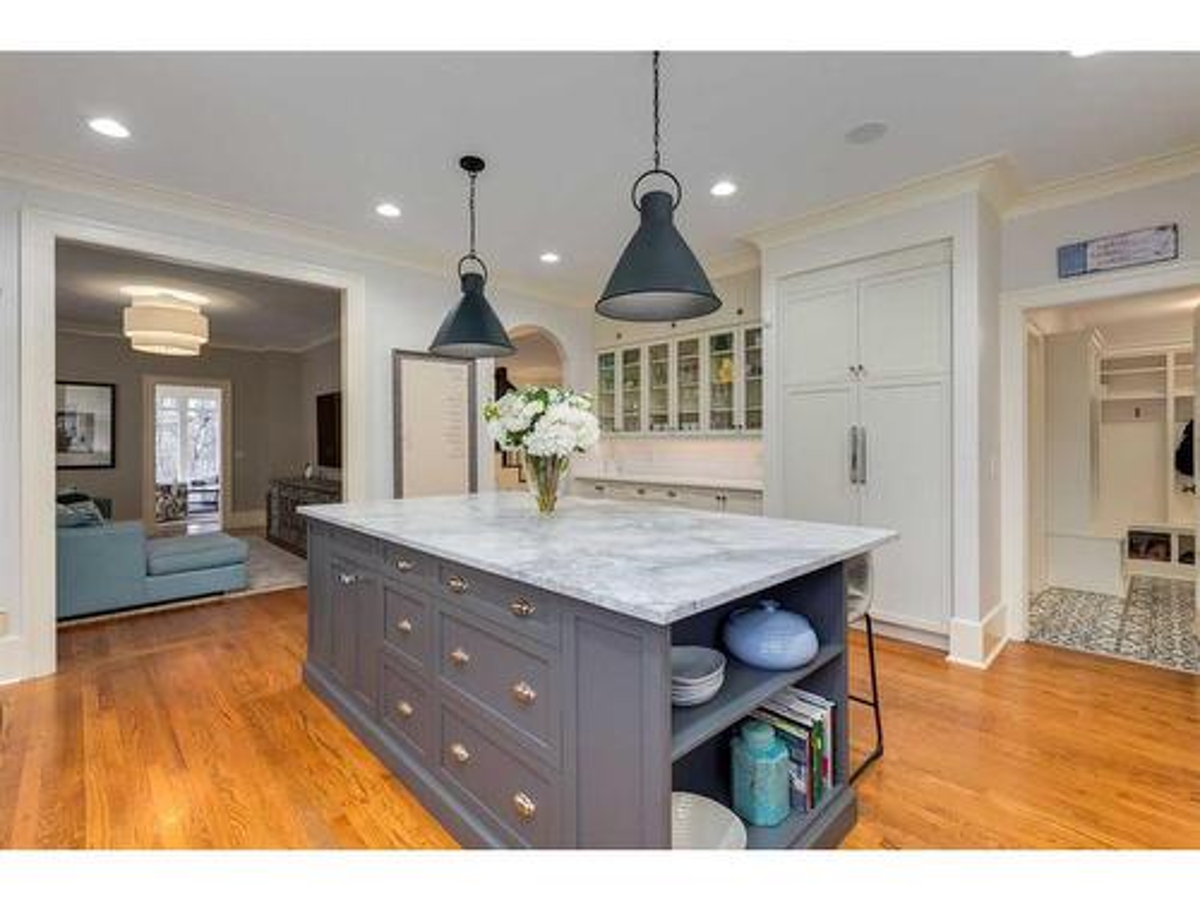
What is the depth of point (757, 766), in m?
1.650
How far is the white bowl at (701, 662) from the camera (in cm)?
156.3
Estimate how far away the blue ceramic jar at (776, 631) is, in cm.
166.8
